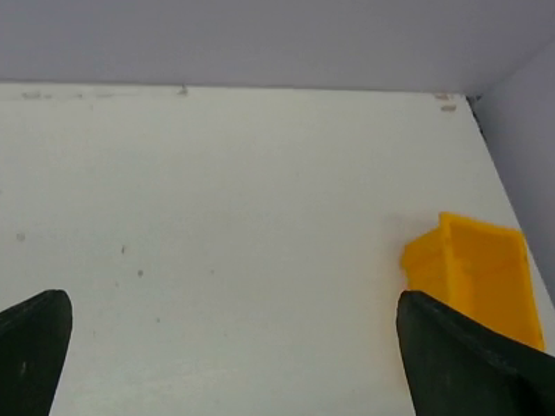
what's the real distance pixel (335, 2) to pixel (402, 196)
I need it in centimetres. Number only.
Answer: 24.0
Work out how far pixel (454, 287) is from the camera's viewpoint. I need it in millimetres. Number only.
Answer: 571
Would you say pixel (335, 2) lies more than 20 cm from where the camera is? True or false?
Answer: true
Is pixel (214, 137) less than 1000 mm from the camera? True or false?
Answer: true
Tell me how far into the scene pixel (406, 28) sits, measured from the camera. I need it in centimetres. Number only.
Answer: 62.8
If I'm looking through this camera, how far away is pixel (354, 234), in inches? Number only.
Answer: 23.9
